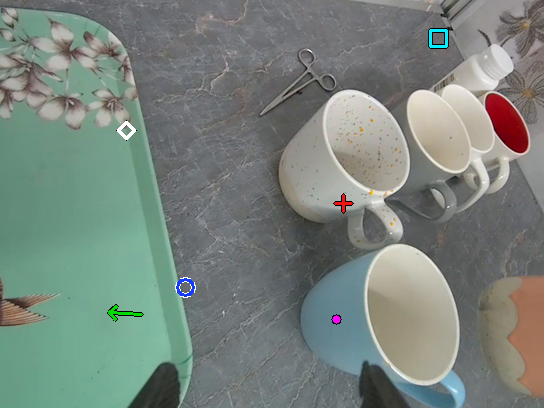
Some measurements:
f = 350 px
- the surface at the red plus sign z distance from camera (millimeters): 288
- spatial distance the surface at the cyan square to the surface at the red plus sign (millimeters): 461
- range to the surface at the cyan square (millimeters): 588
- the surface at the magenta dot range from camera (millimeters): 245
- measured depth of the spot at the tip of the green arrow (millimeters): 248
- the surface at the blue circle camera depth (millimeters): 279
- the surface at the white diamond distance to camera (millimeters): 291
